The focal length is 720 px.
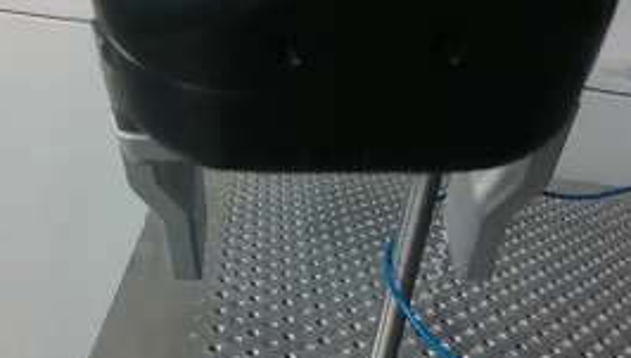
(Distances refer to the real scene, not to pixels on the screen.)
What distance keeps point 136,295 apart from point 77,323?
1007mm

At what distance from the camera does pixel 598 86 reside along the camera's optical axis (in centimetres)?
119.3

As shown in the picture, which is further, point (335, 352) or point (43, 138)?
point (43, 138)

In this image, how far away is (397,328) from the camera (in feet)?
0.958

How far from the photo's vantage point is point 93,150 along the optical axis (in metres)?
1.215

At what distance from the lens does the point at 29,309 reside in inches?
52.02

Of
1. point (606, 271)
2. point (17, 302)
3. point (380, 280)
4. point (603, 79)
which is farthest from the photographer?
point (17, 302)

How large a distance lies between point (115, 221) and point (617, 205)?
0.844m

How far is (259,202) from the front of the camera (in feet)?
1.945

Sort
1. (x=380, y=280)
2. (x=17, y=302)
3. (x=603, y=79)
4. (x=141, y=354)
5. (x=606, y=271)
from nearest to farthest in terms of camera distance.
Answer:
(x=141, y=354), (x=380, y=280), (x=606, y=271), (x=603, y=79), (x=17, y=302)

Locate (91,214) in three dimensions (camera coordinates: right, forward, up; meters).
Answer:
(-0.398, 1.259, -0.063)

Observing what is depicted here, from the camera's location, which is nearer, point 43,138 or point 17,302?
point 43,138

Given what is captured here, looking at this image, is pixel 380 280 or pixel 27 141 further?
pixel 27 141

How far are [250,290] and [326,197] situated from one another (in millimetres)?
197

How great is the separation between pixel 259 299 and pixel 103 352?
0.111 metres

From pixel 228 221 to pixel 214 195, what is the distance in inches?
2.08

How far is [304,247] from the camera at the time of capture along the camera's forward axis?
52.1cm

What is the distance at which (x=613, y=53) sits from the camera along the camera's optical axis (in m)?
1.206

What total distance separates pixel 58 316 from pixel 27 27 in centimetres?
53.7

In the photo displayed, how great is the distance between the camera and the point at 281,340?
39.6cm

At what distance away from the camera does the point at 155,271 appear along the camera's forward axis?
0.448 meters

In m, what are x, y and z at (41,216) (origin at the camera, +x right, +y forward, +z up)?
(-0.486, 1.255, -0.067)

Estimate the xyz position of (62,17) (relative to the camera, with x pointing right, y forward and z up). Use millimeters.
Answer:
(-398, 1137, 254)
